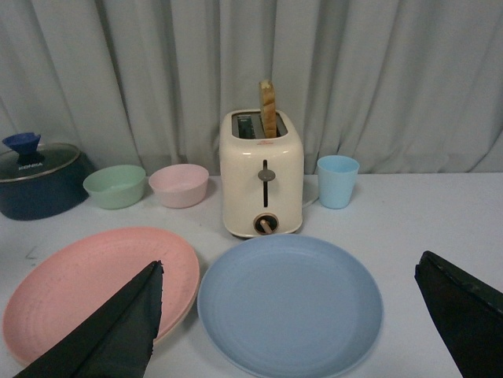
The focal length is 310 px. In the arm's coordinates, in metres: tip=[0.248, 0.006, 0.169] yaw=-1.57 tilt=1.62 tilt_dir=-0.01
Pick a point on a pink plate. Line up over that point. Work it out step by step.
Pink plate: at (67, 287)
Spot straight below the gripper: below the picture
Gap right in the picture: about -0.268 m
Gap up in the picture: about 0.239 m
Picture right, in the arm's axes = (cos(yaw), sin(yaw)) = (cos(-1.57), sin(-1.57)) = (0.001, -1.000)
Picture up, in the arm's axes = (-sin(yaw), cos(yaw)) = (1.000, 0.001)
Move = gap right * picture right + gap up * picture up = -0.268 * (0.001, -1.000) + 0.239 * (1.000, 0.001) = (0.239, 0.268) m
Goal = tip + move = (0.248, 0.006) + (0.239, 0.268) = (0.487, 0.274) m
Length of the move = sqrt(0.239^2 + 0.268^2) = 0.359 m
Lined up already (within 0.02 m)? 0.359 >= 0.02, so no
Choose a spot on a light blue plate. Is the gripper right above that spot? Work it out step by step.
Light blue plate: at (291, 306)
Spot straight below the gripper: below the picture
Gap right in the picture: about 0.036 m
Gap up in the picture: about 0.207 m
Picture right, in the arm's axes = (cos(yaw), sin(yaw)) = (cos(-1.57), sin(-1.57)) = (0.001, -1.000)
Picture up, in the arm's axes = (-sin(yaw), cos(yaw)) = (1.000, 0.001)
Move = gap right * picture right + gap up * picture up = 0.036 * (0.001, -1.000) + 0.207 * (1.000, 0.001) = (0.207, -0.036) m
Goal = tip + move = (0.248, 0.006) + (0.207, -0.036) = (0.455, -0.030) m
Length of the move = sqrt(0.207^2 + (-0.036)^2) = 0.210 m
Lined up (within 0.02 m)? 0.210 >= 0.02, so no
